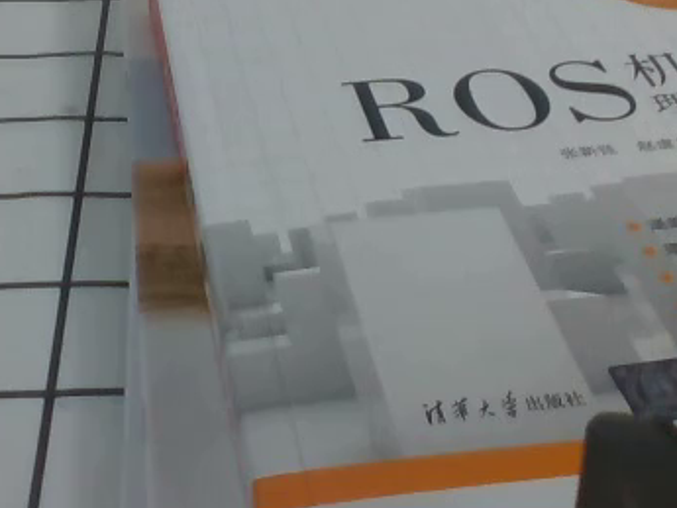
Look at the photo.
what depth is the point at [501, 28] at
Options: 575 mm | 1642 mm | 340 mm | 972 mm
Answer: 340 mm
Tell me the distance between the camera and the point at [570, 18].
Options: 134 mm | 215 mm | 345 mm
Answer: 345 mm
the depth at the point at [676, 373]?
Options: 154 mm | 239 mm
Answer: 239 mm
